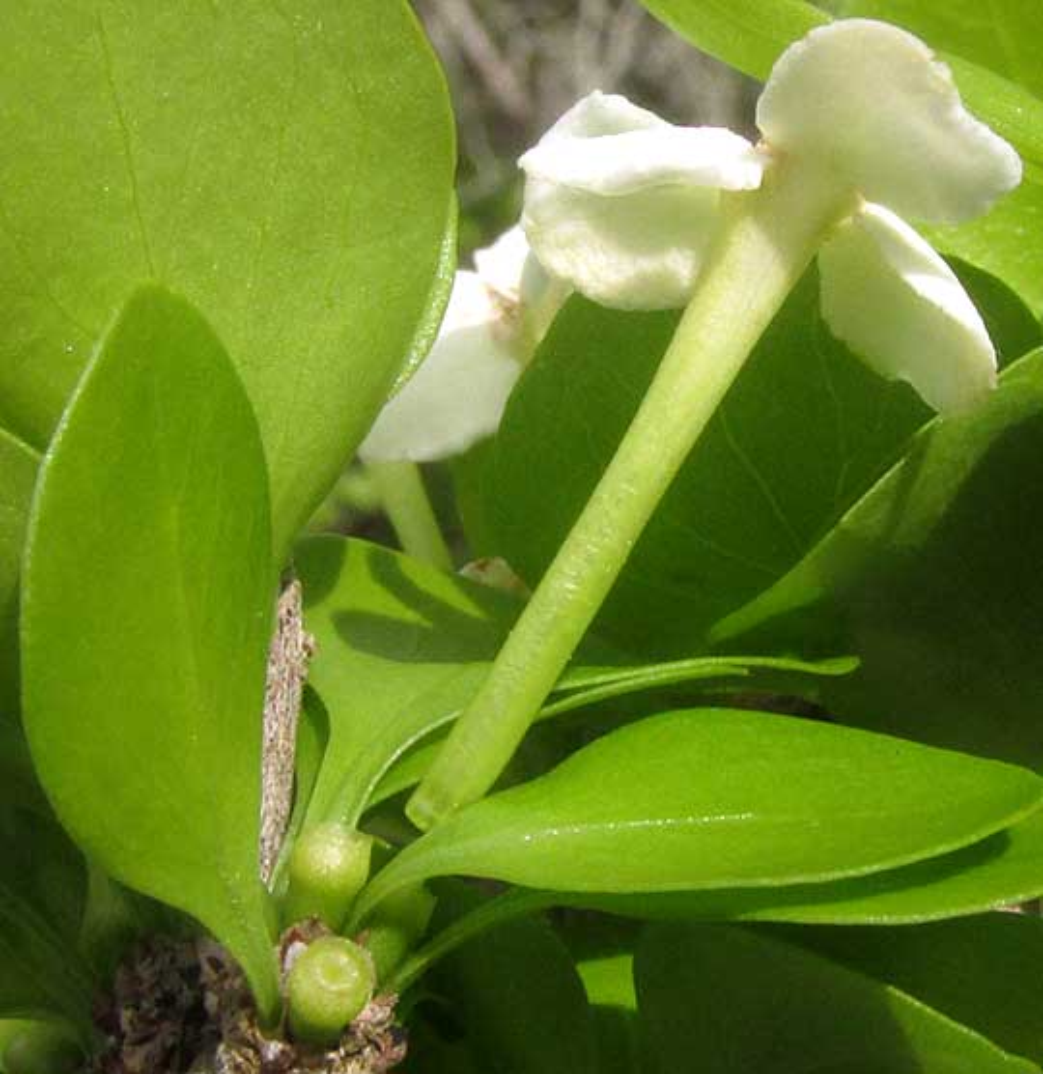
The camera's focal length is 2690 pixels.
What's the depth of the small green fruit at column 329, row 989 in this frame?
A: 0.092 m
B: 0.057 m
A
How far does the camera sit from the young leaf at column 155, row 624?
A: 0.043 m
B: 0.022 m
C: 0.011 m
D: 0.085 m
D
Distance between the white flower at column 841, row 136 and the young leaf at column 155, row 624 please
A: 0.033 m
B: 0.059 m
A
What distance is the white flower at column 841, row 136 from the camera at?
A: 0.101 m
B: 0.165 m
A
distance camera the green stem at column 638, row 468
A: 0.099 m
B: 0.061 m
A
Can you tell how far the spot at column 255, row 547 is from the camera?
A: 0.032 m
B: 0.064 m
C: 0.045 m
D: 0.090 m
D
